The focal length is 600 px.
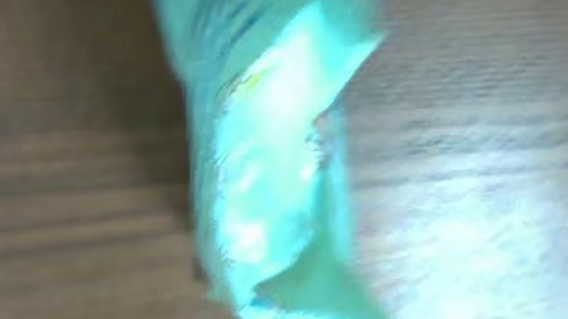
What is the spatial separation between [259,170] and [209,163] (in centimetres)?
1.1

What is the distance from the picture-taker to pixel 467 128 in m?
0.20

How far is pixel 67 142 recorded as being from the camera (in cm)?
16.9

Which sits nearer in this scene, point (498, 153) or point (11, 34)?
point (11, 34)

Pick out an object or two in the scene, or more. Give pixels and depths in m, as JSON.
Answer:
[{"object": "teal packet", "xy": [266, 131], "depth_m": 0.127}]

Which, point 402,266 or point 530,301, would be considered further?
point 530,301

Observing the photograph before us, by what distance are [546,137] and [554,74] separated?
0.078 ft

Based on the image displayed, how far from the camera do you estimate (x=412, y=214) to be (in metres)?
0.21

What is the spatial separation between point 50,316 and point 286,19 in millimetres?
132

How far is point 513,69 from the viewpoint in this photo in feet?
0.62

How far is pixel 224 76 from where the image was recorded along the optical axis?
11.8cm

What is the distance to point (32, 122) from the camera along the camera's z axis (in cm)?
16.5

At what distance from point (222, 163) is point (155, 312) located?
0.09 metres

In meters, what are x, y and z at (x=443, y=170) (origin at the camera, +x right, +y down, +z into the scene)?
(0.055, 0.004, 0.201)

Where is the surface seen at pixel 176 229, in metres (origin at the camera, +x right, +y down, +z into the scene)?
(-0.033, 0.021, 0.189)

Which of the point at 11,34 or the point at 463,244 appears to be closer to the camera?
the point at 11,34

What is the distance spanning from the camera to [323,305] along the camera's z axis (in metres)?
0.15

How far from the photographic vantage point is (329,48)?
12.1 centimetres
